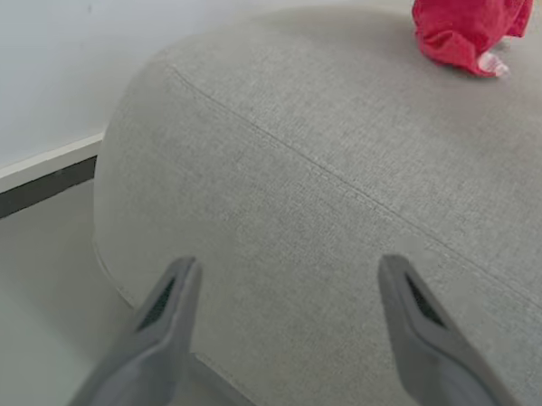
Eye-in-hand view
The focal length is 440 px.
[request] Please report the distance between the lens and the surface at (72,21). I need it in inches.
[reply] approximately 20.9 inches
[request] In terms of depth, which comes first from the camera: the surface at (362,76) or the surface at (67,14)?
[reply] the surface at (362,76)
[request] please estimate depth for the surface at (268,217)
I need it in inches.
[reply] approximately 11.6 inches
[request] What's the depth to the surface at (351,259), in inches?
[reply] approximately 10.8 inches
[request] For the log: distance between the surface at (67,14) and the surface at (72,21), in inches?
[reply] approximately 0.5 inches
[request] Distance, the surface at (268,217) to the surface at (351,259), in inches?
[reply] approximately 2.4 inches
[request] The surface at (281,332) — depth, in inches?
[reply] approximately 12.3 inches
[request] From this vantage point, how far off is the surface at (529,122), in inches?
[reply] approximately 13.9 inches
